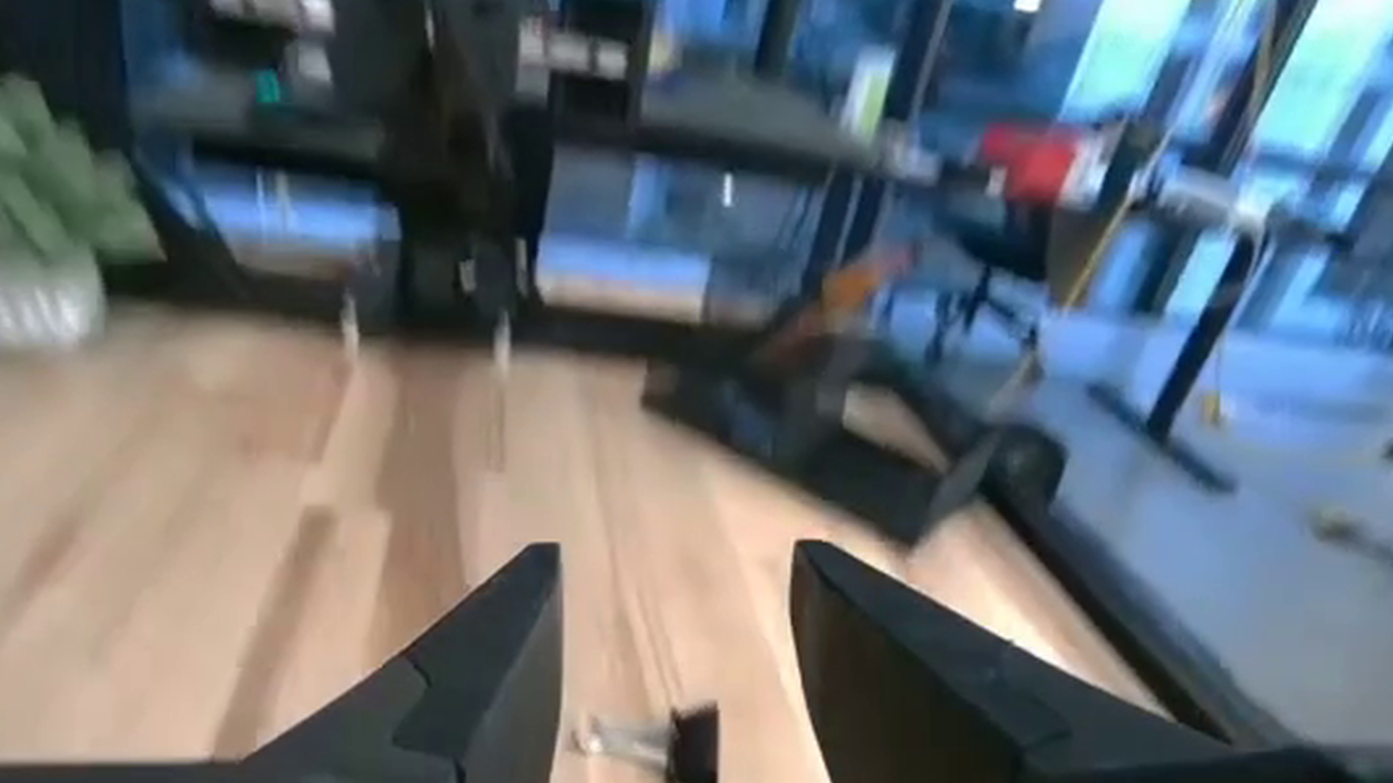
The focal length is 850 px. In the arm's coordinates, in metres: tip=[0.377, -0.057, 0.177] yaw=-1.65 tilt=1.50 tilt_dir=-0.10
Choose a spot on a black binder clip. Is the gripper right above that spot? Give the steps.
Black binder clip: at (663, 745)
Spot straight below the gripper: below the image
Offset right in the image ≈ 0.041 m
Offset up in the image ≈ 0.152 m
Image right, in the arm's axes = (cos(yaw), sin(yaw)) = (cos(-1.65), sin(-1.65)) = (-0.079, -0.997)
Image up, in the arm's axes = (-sin(yaw), cos(yaw)) = (0.997, -0.079)
Move = offset right · image right + offset up · image up = 0.041 · (-0.079, -0.997) + 0.152 · (0.997, -0.079) = (0.148, -0.053) m
Target = tip + move = (0.377, -0.057) + (0.148, -0.053) = (0.525, -0.110) m
Distance to move = √(0.148² + (-0.053)²) = 0.157 m
Lined up (within 0.02 m)? 0.157 ≥ 0.02, so no
